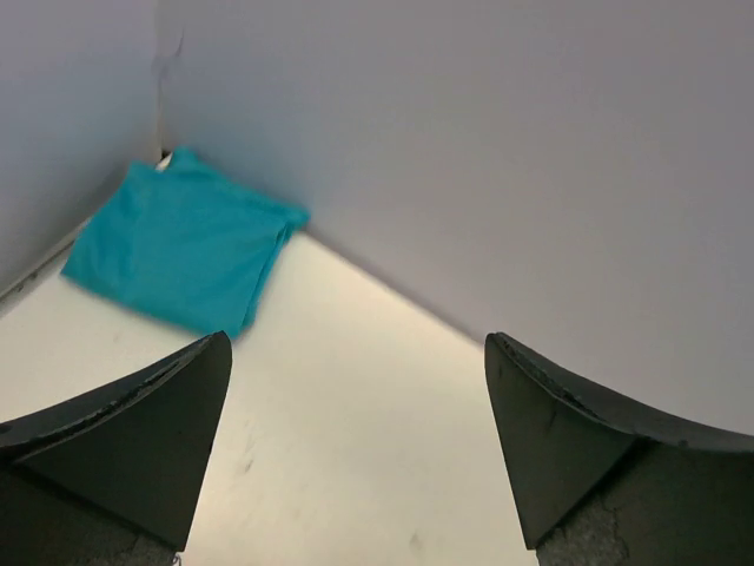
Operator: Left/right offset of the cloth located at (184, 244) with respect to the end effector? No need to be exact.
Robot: left 21 cm
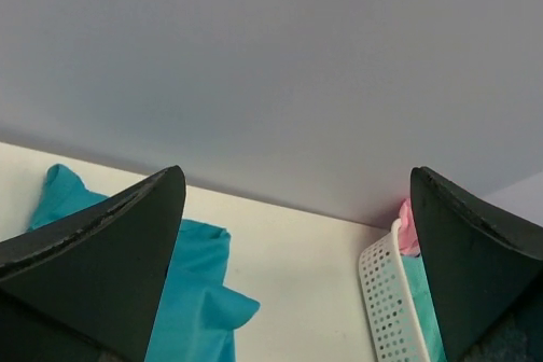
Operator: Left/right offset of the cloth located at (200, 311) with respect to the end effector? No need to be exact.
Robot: left 9 cm
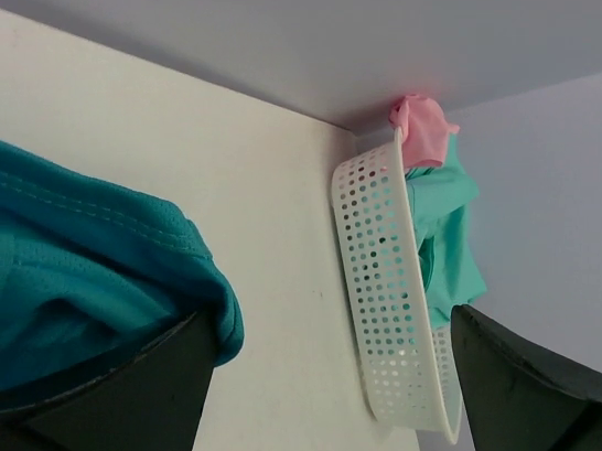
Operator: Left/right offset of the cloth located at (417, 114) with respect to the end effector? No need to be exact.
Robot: right 7 cm
